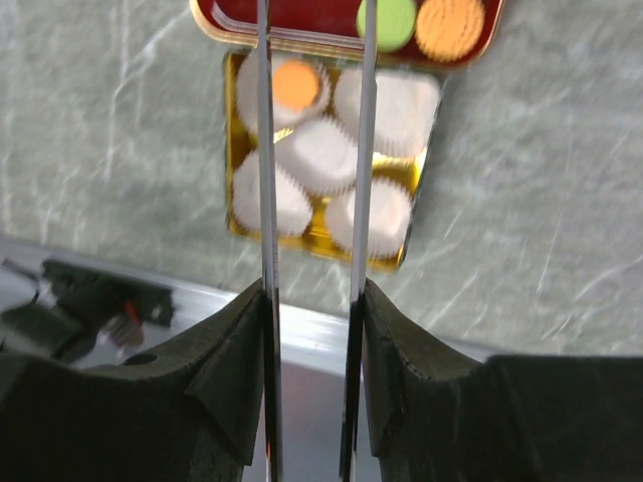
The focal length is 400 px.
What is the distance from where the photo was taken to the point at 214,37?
0.340 metres

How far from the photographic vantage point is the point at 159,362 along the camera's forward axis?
2.86 inches

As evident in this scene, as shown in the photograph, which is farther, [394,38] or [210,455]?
[394,38]

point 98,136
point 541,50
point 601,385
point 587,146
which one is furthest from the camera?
point 98,136

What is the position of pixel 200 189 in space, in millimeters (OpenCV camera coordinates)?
(-141, -55, 433)

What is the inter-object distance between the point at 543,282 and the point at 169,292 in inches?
17.45

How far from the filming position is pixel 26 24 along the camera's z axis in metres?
0.393

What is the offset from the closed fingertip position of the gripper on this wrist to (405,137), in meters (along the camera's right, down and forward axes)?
(0.071, -0.106, 0.189)

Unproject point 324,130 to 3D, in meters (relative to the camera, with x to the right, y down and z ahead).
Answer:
(-0.004, -0.094, 0.342)

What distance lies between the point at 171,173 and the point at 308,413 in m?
0.378

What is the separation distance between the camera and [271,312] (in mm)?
136

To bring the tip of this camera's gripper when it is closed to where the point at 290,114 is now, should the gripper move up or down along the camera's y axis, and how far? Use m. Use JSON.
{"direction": "up", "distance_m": 0.128}

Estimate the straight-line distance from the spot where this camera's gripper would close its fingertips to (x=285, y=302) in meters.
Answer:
0.339

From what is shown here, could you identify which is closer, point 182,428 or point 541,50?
point 182,428

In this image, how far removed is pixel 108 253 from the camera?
52.1 centimetres

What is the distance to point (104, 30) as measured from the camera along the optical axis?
1.228 ft

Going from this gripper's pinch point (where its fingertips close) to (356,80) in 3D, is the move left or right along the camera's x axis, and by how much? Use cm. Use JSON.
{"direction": "right", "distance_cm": 2.7}

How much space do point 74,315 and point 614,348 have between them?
60.4cm

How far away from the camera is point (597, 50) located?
0.284 m

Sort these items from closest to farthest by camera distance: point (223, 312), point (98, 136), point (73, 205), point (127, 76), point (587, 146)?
point (223, 312) → point (587, 146) → point (127, 76) → point (98, 136) → point (73, 205)

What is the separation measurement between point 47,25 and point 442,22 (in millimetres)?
378

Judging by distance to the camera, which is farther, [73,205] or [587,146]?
[73,205]

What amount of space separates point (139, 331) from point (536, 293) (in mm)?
523

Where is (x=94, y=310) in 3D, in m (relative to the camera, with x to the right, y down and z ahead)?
(-0.297, 0.091, 0.498)

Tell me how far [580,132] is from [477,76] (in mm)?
93

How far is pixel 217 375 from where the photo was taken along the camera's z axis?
0.254 feet

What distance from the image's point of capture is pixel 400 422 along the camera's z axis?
58mm
